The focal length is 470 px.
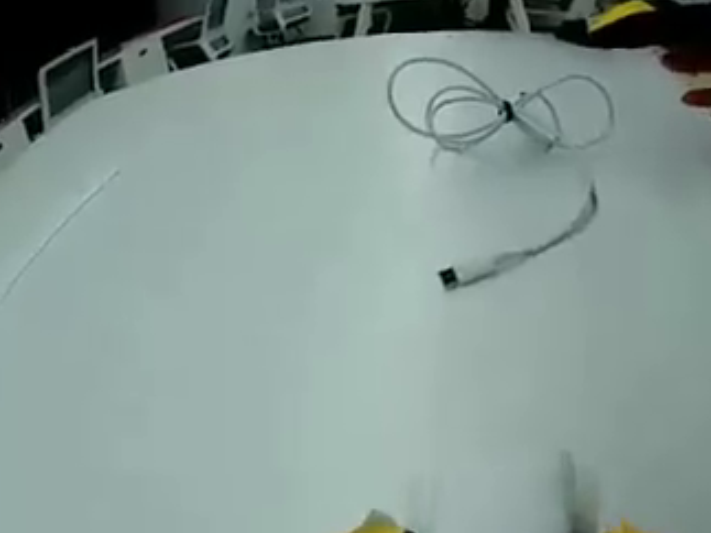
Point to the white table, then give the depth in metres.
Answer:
(199, 342), 0.213 metres

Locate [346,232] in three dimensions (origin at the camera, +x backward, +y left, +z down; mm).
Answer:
(-255, 5, -18)

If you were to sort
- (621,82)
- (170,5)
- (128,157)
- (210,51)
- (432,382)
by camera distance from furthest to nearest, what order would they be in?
(170,5) > (210,51) > (128,157) > (621,82) > (432,382)

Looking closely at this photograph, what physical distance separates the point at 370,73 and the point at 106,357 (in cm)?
41.8

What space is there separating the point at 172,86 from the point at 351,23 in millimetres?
1727

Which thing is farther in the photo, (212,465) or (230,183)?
(230,183)

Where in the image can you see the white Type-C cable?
(496,113)

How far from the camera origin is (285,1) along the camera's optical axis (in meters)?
3.632

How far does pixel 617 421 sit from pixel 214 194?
0.298m

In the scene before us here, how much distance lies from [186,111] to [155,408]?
477mm

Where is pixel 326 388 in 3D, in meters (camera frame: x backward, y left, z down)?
(-0.176, 0.012, 0.046)

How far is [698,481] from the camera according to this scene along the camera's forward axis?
0.107m

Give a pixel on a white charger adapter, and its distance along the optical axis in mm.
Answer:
(496, 529), 88 mm

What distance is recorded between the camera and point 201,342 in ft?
0.698

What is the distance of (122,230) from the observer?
1.095 ft

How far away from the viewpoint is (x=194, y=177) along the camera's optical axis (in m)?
0.372

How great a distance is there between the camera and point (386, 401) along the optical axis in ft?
0.542

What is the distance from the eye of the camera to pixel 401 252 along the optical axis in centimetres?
23.1

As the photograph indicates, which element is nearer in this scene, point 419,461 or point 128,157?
point 419,461

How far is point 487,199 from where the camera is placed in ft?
0.835
